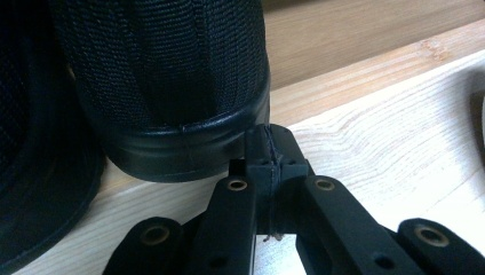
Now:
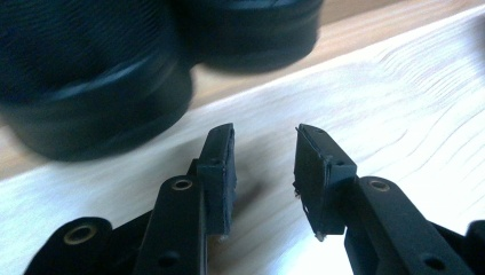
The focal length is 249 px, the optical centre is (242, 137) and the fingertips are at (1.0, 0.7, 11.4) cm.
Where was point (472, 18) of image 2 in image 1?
[452, 74]
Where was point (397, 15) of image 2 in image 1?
[364, 74]
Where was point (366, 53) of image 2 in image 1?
[323, 120]
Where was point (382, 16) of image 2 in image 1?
[345, 78]
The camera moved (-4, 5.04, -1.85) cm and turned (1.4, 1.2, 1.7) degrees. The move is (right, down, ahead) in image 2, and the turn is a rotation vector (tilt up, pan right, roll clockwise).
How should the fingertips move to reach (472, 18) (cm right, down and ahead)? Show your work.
Match in image 1: (452, 74)
Lens distortion: small
With the camera's turn undone = (452, 74) rotated by (-1.4, -1.2, -1.7) degrees = (440, 75)
Parallax in y = 75 − 18 = 57 px
Pixels from centre = 75 − 137 = -62 px
Depth = (focal length × move down − pixels from centre × move ahead) ÷ parallax = (249 × 5.04 − (-62) × (-1.85)) ÷ 57 = (1254.96 − 114.7) ÷ 57 = 1140.26 ÷ 57 = 20.0 cm
Right of the camera = (x − centre x) × depth ÷ focal length = (472 − 242) × 20.0 ÷ 249 = 18.5 cm
Down from the camera = (y − centre y) × depth ÷ focal length = (18 − 137) × 20.0 ÷ 249 = -9.6 cm
Offset = (right, down, depth) − fingertips = (18.5, -9.6, 20.0) − (1.0, 0.7, 11.4) = (17.5, -10.3, 8.6) cm
Would closing now pinch that exact spot? no
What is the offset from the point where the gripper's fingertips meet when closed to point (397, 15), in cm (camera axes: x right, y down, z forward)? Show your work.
Match in image 1: (364, 74)
Lens distortion: small
With the camera's turn undone = (364, 74) rotated by (-1.4, -1.2, -1.7) degrees = (355, 78)
Parallax in y = 78 − 15 = 63 px
Pixels from centre = 78 − 137 = -59 px
Depth = (focal length × move down − pixels from centre × move ahead) ÷ parallax = (249 × 5.04 − (-59) × (-1.85)) ÷ 63 = (1254.96 − 109.15) ÷ 63 = 1145.81 ÷ 63 = 18.2 cm
Right of the camera ≈ 11.5 cm
Down from the camera ≈ -9.0 cm
Offset = (right, down, depth) − fingertips = (11.5, -9.0, 18.2) − (1.0, 0.7, 11.4) = (10.5, -9.7, 6.8) cm
Would closing now pinch that exact spot? no
